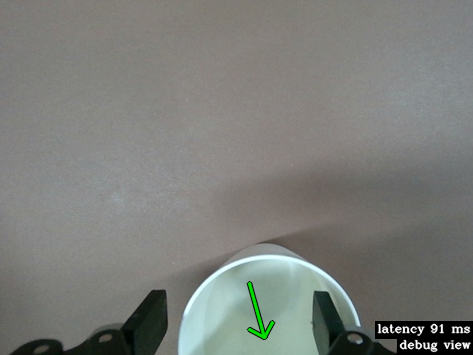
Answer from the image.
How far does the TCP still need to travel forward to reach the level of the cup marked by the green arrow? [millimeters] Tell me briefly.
Roughly 24 millimetres.

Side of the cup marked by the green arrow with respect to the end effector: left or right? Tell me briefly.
The cup marked by the green arrow? right.

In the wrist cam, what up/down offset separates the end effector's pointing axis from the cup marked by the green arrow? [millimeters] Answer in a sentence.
You need 28 millimetres down.

